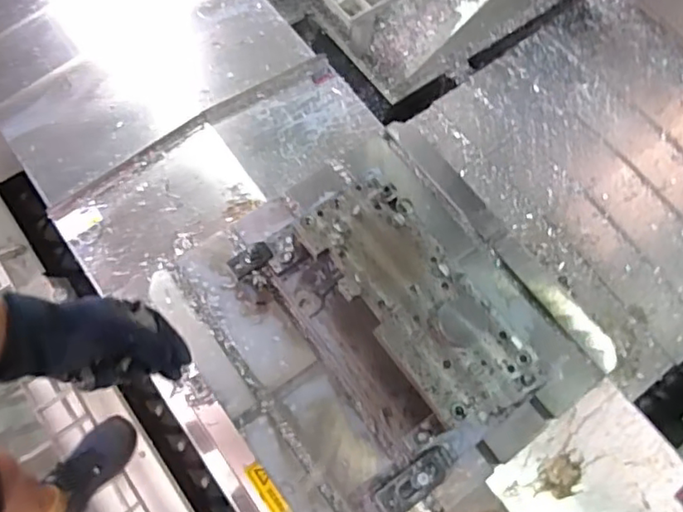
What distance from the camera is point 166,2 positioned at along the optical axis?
1.424m

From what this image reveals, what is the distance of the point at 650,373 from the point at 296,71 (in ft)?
3.603

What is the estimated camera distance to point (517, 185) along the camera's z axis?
1.590 m

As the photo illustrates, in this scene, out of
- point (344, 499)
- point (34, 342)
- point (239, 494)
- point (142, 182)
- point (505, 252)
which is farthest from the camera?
point (239, 494)

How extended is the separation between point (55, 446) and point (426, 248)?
2.681 feet

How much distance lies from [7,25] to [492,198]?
4.153 ft

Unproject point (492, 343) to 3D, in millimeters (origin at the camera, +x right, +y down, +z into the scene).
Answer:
(220, 127, 876)

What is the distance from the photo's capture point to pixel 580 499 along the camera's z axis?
1066 millimetres

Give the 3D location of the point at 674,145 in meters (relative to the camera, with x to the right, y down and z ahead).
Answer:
(0.890, -0.296, 1.627)

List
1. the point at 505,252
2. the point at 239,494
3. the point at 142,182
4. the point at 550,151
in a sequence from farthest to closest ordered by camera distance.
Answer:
the point at 550,151 → the point at 239,494 → the point at 142,182 → the point at 505,252

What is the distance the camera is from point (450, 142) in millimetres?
1635

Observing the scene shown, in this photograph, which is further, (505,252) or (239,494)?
(239,494)

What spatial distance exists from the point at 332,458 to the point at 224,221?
52.7 cm

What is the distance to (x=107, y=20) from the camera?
4.623ft

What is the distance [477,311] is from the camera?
0.889m

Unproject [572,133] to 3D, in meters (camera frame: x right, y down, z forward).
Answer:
(0.626, -0.332, 1.640)

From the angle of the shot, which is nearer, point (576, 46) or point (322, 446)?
point (322, 446)

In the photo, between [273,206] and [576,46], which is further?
[576,46]

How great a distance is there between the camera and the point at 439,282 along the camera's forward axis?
0.906m

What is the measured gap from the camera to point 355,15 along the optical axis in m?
1.582

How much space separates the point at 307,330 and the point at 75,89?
81.6cm

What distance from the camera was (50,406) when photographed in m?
1.180

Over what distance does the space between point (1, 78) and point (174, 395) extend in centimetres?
85.6
